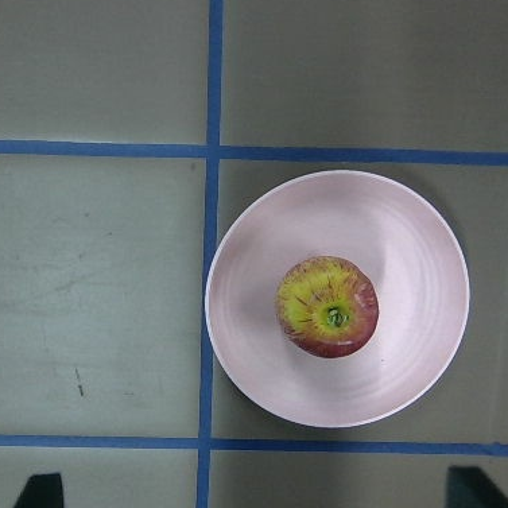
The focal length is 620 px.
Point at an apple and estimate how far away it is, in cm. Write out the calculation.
Position in the image: (326, 306)
Edges: (291, 271), (364, 344)
Size in the image = sqrt((364 - 291)**2 + (344 - 271)**2) = 103 px
True size ~ 7.1 cm
Distance from the camera = focal length * true size / size in the image = 620 * 7.1 / 103 = 42.7 cm
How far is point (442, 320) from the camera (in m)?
0.484
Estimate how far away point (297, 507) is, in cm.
53.1
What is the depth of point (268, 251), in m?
0.486
